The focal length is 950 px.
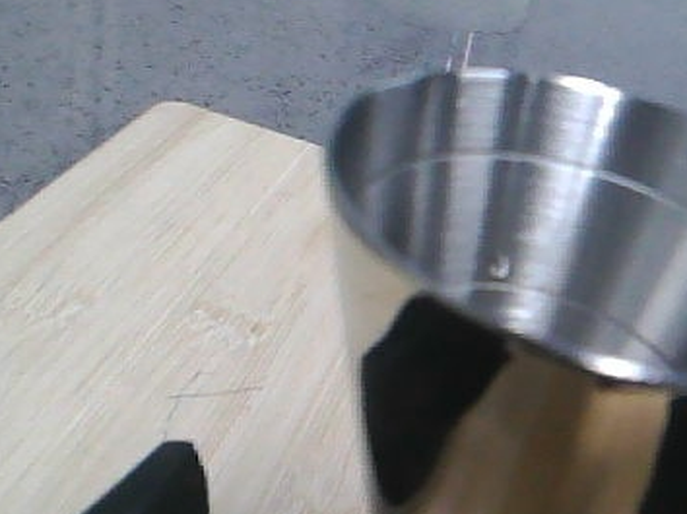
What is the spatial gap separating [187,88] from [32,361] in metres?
0.19

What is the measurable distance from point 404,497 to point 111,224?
0.20 m

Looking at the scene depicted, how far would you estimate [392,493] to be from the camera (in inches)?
3.35

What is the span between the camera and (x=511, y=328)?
2.50 inches

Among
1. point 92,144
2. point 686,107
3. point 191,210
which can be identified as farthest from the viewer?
point 686,107

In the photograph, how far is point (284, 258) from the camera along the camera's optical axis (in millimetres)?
267

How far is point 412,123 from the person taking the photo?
0.09m

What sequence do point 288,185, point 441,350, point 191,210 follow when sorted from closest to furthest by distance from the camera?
point 441,350
point 191,210
point 288,185

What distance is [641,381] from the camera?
0.203 ft

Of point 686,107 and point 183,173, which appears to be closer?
point 183,173

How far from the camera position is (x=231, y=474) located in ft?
0.66

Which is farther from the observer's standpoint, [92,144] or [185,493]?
[92,144]

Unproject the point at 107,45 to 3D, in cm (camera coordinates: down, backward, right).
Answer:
(-8.7, -40.4, -9.5)

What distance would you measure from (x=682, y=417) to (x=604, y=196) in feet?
0.13

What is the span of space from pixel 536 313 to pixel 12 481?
12.5 centimetres

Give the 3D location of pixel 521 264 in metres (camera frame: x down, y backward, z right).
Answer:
(0.001, -0.105, 0.020)

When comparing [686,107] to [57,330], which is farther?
[686,107]

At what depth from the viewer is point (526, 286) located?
0.11 metres

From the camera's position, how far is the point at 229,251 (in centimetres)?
26.7

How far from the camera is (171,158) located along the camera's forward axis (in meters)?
0.30

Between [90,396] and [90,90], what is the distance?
0.19m

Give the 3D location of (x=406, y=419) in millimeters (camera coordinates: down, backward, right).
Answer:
(13, -76, 5)

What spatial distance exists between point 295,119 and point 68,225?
0.14 metres
